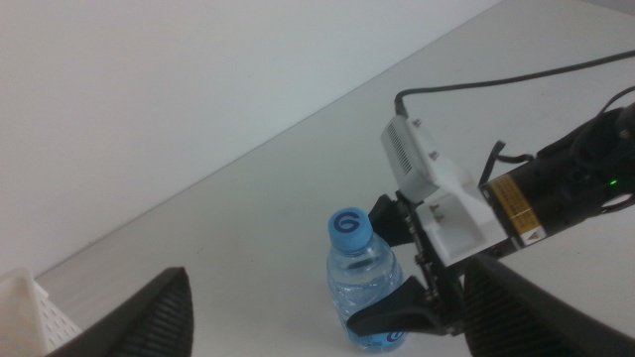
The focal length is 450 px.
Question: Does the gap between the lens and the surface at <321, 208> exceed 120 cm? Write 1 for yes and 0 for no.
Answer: 0

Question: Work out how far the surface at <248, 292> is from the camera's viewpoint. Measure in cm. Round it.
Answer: Approximately 51 cm.

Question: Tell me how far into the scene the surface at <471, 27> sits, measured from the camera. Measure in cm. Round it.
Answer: Approximately 78 cm.

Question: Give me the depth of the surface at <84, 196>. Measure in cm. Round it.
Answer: Approximately 58 cm.

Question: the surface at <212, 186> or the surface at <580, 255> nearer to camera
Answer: The surface at <580, 255>.

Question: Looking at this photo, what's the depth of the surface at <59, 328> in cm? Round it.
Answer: Approximately 42 cm.

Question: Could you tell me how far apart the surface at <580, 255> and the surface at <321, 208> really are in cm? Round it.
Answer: Approximately 29 cm.

